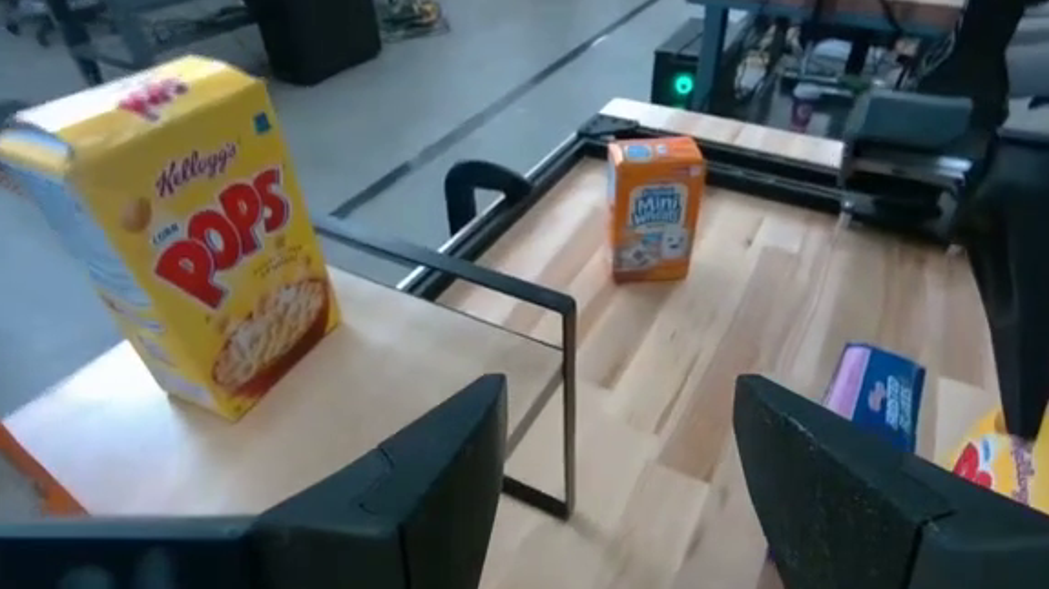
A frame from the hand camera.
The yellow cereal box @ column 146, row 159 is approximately eight centimetres in width.
